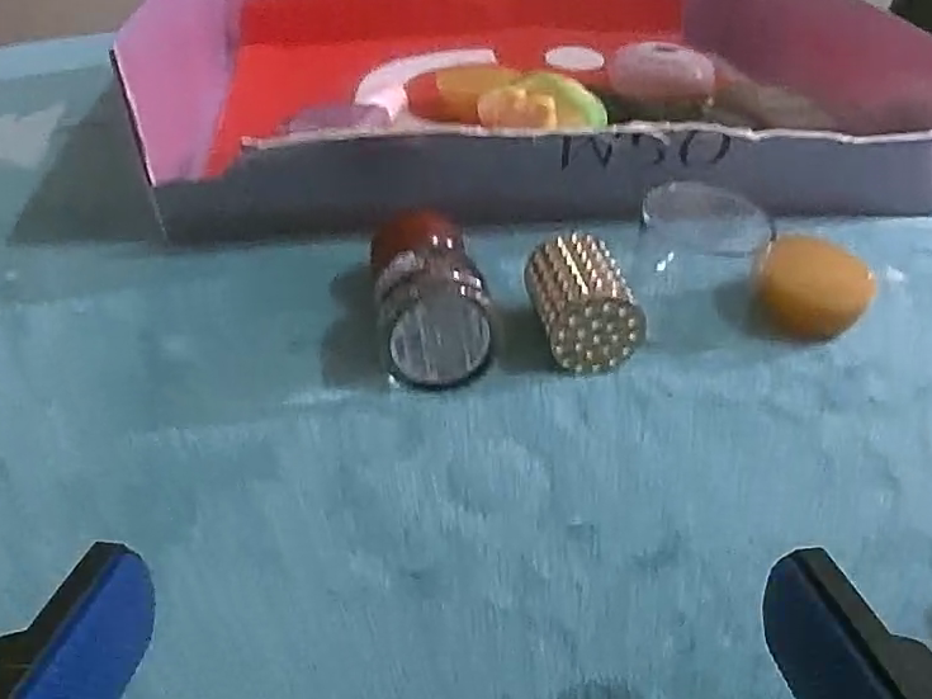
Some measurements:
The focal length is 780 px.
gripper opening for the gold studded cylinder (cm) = 2.3
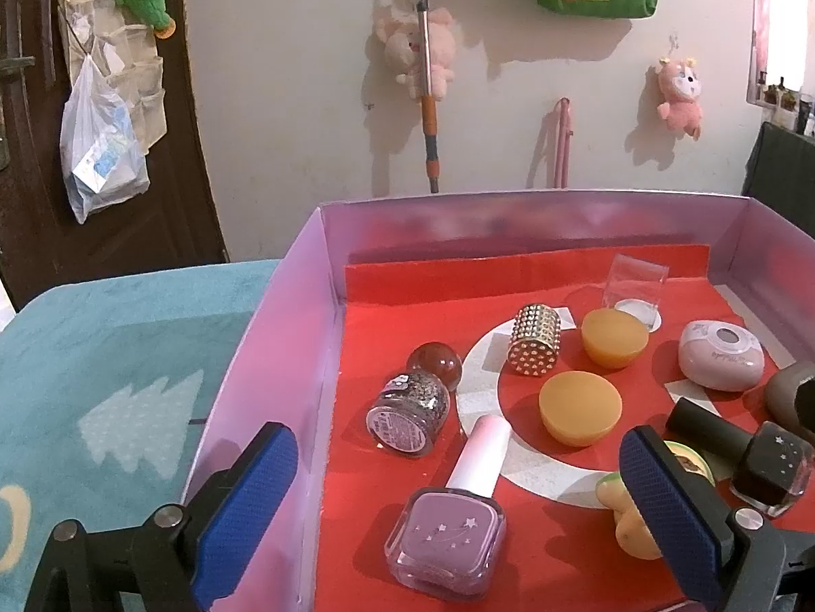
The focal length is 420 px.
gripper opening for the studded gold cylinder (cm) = 2.4
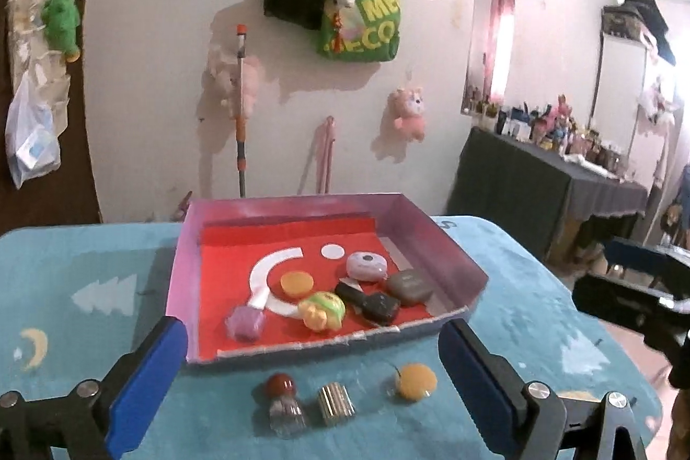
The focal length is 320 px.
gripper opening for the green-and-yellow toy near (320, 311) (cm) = 4.5
